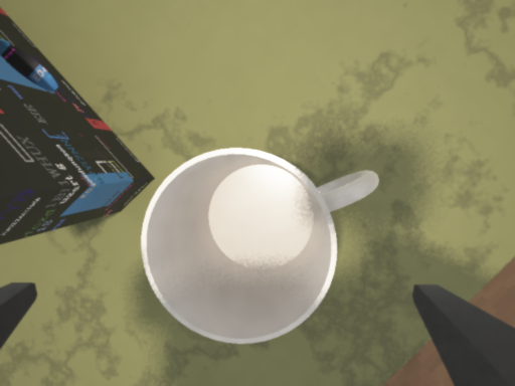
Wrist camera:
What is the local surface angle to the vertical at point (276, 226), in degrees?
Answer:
Approximately 90°
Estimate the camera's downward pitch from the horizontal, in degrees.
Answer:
Approximately 82°
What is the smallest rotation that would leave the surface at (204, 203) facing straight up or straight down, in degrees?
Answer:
Approximately 83°
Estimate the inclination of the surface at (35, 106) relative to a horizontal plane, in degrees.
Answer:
Approximately 90°
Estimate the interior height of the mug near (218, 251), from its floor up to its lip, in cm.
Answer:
Approximately 10.5 cm
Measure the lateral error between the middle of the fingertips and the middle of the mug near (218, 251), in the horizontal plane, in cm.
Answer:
Approximately 1.3 cm
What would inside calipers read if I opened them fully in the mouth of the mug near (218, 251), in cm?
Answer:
Approximately 9.3 cm
